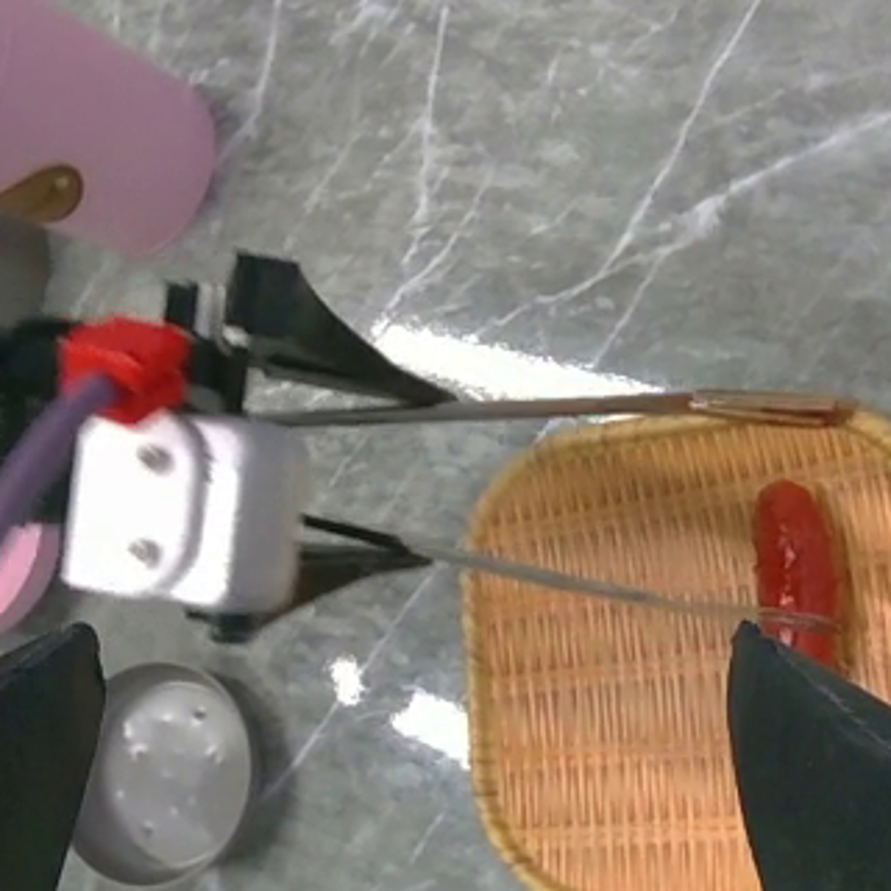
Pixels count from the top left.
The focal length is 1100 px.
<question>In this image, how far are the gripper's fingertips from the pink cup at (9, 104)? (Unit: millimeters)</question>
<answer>442 mm</answer>
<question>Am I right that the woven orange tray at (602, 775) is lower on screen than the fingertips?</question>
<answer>yes</answer>
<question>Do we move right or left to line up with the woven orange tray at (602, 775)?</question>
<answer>right</answer>
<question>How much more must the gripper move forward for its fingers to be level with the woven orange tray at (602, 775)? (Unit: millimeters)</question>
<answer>126 mm</answer>
